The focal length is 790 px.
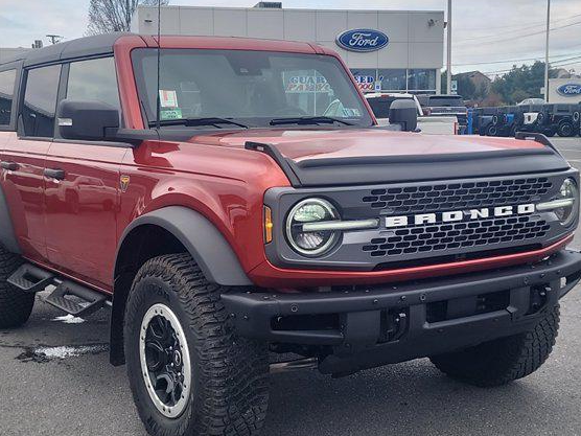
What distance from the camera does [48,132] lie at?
5.00 meters

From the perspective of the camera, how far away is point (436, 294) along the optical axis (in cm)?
310

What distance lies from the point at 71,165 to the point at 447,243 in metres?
2.26

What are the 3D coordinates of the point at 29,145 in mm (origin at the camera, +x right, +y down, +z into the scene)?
(-1674, -463, 5071)

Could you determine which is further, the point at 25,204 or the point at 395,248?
the point at 25,204

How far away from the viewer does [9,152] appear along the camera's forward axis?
17.4 feet

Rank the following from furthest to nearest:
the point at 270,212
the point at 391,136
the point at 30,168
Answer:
1. the point at 30,168
2. the point at 391,136
3. the point at 270,212

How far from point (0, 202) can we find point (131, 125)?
1.70 metres

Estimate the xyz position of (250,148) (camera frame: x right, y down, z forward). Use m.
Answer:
(-0.17, -0.29, 3.28)

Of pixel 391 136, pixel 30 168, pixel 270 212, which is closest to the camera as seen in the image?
pixel 270 212

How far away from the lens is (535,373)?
4575 millimetres

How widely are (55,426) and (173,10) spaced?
110 ft

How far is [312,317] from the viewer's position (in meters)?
3.07

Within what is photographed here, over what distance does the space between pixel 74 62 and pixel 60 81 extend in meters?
0.20

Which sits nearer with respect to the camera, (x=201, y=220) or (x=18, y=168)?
(x=201, y=220)

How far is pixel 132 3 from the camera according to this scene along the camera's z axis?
46503mm

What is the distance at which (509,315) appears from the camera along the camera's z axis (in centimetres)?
335

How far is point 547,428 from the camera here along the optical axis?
3.78m

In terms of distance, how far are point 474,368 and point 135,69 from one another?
8.09 feet

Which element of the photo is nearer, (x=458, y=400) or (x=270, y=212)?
(x=270, y=212)

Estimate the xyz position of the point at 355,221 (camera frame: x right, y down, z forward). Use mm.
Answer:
(250, 12, 3028)

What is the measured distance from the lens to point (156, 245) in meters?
3.77

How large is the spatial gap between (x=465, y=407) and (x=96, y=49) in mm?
2863
